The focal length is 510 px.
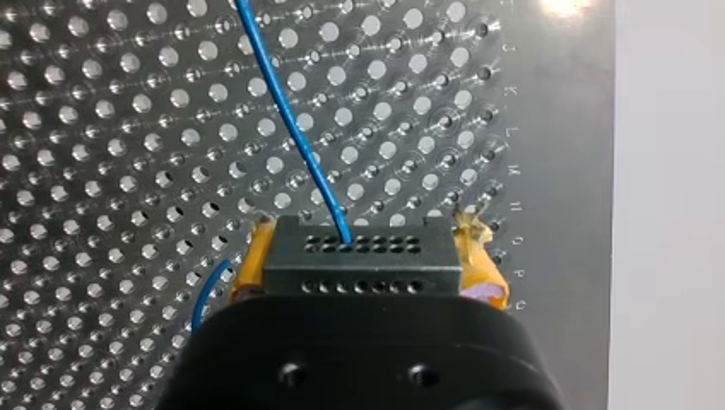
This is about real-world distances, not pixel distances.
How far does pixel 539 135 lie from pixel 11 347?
367mm

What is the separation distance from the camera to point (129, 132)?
295 millimetres

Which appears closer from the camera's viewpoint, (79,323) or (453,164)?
(453,164)

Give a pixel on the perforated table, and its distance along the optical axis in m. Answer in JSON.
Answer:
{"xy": [103, 128], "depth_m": 0.295}

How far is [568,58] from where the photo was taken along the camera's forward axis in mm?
272

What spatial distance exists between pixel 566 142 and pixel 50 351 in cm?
35.6

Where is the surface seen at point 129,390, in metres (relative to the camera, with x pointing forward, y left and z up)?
(0.357, 0.163, -0.118)

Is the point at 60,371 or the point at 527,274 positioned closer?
the point at 527,274

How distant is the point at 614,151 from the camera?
29.0 cm

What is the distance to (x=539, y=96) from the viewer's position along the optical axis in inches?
11.00

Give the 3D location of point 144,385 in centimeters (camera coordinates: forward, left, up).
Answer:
(35.7, 15.2, -11.5)

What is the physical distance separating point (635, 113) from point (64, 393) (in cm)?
41.6

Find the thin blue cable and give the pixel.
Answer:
(291, 120)

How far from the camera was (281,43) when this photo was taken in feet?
0.902

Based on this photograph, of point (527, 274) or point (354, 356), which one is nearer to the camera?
point (354, 356)

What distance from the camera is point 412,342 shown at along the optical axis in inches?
3.13

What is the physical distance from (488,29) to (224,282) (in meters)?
0.214

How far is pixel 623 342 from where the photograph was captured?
357 mm

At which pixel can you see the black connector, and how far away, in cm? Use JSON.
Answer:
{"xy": [358, 265], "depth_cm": 10.8}

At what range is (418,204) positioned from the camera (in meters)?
0.303
